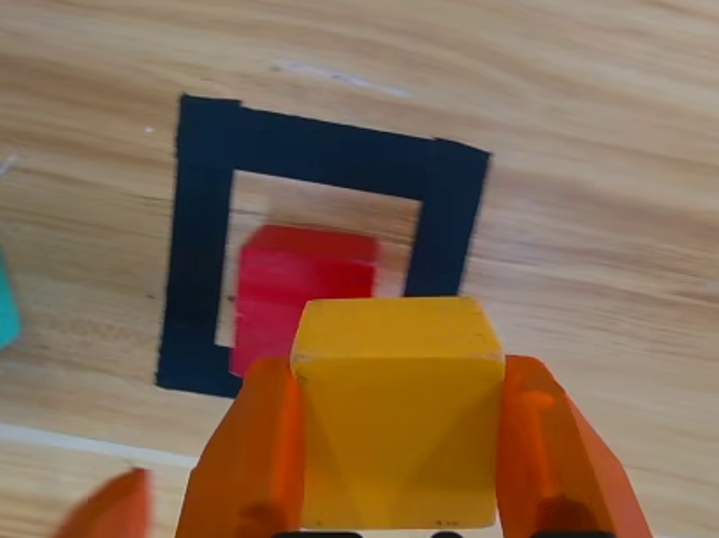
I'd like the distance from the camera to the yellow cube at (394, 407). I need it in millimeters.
133 mm
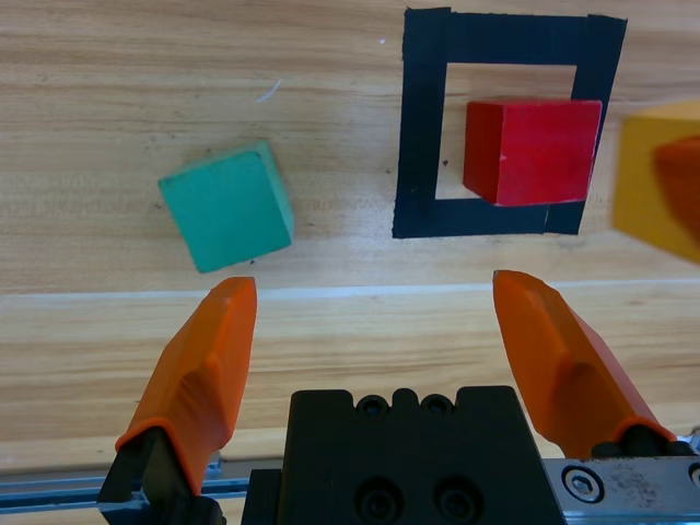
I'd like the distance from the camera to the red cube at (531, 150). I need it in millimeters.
168 mm
